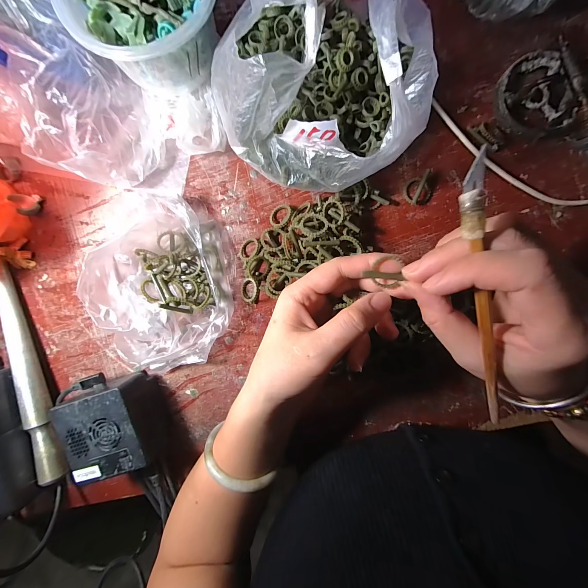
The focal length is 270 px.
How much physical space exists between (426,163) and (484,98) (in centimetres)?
7.2

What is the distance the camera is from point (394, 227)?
253 millimetres

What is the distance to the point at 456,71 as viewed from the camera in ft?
0.780

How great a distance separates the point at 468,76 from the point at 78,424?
0.462 meters

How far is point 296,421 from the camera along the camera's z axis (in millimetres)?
230

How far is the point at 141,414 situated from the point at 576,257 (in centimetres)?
42.5

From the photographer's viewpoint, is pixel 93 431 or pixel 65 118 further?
pixel 93 431

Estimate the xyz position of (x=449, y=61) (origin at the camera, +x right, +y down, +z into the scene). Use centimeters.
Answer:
(13.8, -20.7, 23.8)

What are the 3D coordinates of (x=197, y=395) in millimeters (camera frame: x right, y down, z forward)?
(-100, 106, 282)

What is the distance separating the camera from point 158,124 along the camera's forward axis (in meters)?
0.242

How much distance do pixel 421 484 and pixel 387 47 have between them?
0.260 meters

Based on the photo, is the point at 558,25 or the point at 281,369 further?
the point at 558,25

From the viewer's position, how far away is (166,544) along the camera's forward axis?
0.248m

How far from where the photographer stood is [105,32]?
0.198 m

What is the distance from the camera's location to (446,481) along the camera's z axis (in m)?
0.182

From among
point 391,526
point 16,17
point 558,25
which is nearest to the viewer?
point 391,526

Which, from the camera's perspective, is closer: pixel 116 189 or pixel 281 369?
pixel 281 369

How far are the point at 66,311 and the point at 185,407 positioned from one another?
16.1cm

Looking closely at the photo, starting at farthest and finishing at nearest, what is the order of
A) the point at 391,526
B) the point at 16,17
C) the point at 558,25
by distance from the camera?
the point at 558,25, the point at 16,17, the point at 391,526

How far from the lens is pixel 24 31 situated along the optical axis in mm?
195

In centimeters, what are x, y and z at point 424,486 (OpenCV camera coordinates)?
(8.8, 13.0, 18.2)

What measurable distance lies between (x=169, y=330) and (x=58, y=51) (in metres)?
0.232

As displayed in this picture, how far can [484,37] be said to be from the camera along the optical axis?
235mm
